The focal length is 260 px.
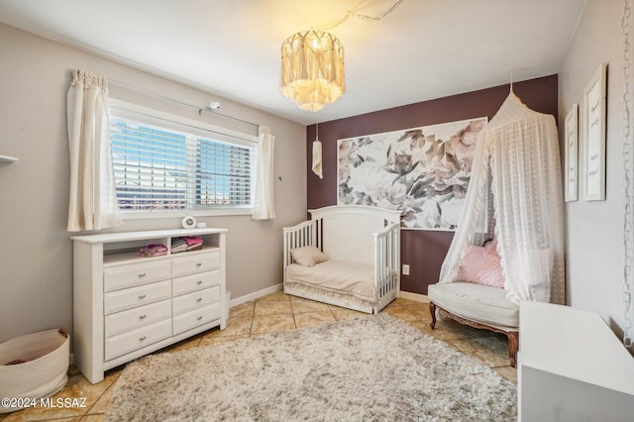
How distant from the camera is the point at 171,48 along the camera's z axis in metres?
2.03

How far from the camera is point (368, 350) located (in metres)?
2.10

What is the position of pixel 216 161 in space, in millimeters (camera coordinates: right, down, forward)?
(-1142, -557, 2986)

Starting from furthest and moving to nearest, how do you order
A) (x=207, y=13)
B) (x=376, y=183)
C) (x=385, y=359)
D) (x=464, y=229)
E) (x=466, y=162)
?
(x=376, y=183) → (x=466, y=162) → (x=464, y=229) → (x=385, y=359) → (x=207, y=13)

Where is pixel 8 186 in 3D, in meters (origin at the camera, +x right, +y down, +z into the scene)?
(-2.02, -0.16, 1.72)

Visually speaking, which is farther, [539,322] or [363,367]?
[363,367]

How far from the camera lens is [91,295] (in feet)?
5.68

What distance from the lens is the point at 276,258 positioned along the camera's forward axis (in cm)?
365

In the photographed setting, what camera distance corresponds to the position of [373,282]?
2754 millimetres

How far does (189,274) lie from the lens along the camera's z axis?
7.35 ft

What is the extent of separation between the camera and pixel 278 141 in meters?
3.65

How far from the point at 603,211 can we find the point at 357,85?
2.17 m

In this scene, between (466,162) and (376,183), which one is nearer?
(466,162)

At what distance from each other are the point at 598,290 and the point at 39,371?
3.15 m

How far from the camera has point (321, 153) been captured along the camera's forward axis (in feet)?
12.2

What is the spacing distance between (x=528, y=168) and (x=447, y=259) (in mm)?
1002

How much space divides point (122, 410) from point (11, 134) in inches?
74.5

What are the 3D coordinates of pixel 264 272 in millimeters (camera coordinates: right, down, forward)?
(-699, 817, 3469)

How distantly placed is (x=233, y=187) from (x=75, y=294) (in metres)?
1.71

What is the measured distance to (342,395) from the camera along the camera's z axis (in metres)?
1.59

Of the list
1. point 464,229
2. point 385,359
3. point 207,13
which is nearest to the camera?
point 207,13

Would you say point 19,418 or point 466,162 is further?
point 466,162

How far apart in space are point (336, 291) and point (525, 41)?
2759 mm
